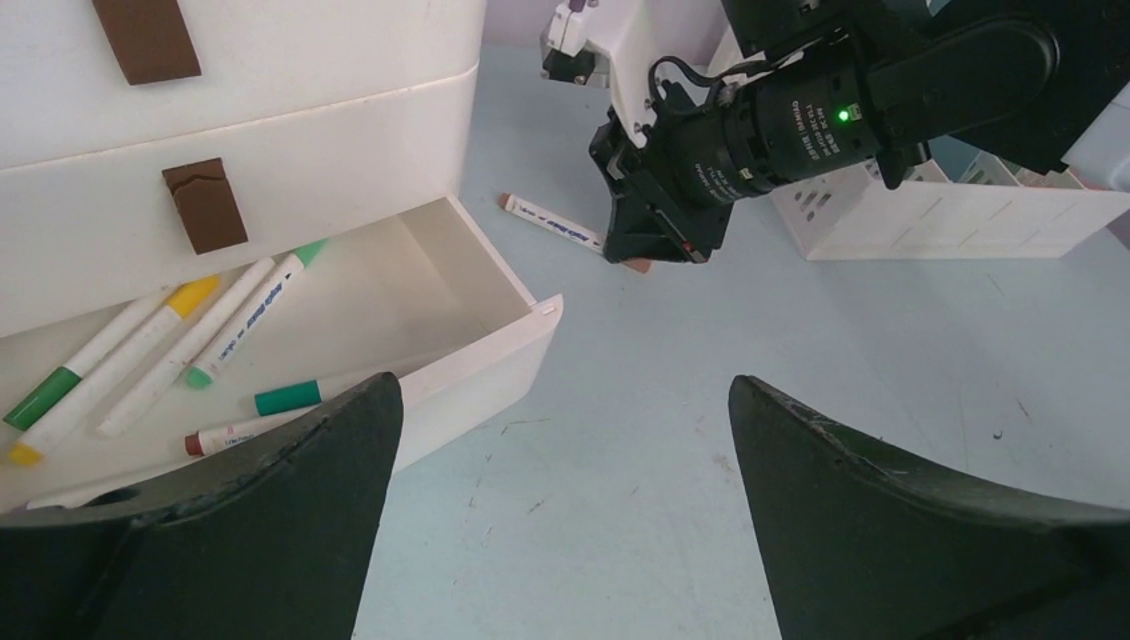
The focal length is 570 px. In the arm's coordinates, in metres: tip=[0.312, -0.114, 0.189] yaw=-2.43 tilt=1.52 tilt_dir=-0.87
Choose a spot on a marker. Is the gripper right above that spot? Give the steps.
Marker: pixel (60, 419)
Spot straight below the gripper: (479, 563)
Offset right in the picture ≈ -0.202 m
Offset up in the picture ≈ 0.046 m
Picture right, in the arm's axes = (cos(yaw), sin(yaw)) = (cos(-2.43), sin(-2.43)) = (-0.757, -0.653)
Picture up, in the arm's axes = (-sin(yaw), cos(yaw)) = (0.653, -0.757)
Move = offset right × picture right + offset up × picture up = -0.202 × (-0.757, -0.653) + 0.046 × (0.653, -0.757) = (0.183, 0.097) m
Goal = tip + move = (0.312, -0.114) + (0.183, 0.097) = (0.495, -0.017) m
Length of the move = √(0.183² + 0.097²) = 0.207 m
Lined up (within 0.02 m)? 0.207 ≥ 0.02, so no
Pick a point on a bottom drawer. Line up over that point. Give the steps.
Bottom drawer: pixel (409, 300)
Spot straight below the gripper: (479, 563)
Offset right in the picture ≈ -0.059 m
Offset up in the picture ≈ 0.150 m
Picture right, in the arm's axes = (cos(yaw), sin(yaw)) = (cos(-2.43), sin(-2.43)) = (-0.757, -0.653)
Picture up, in the arm's axes = (-sin(yaw), cos(yaw)) = (0.653, -0.757)
Move = offset right × picture right + offset up × picture up = -0.059 × (-0.757, -0.653) + 0.150 × (0.653, -0.757) = (0.143, -0.075) m
Goal = tip + move = (0.312, -0.114) + (0.143, -0.075) = (0.455, -0.189) m
Length of the move = √(0.143² + (-0.075)²) = 0.161 m
Lined up before the move (within 0.02 m)? 0.161 ≥ 0.02, so no
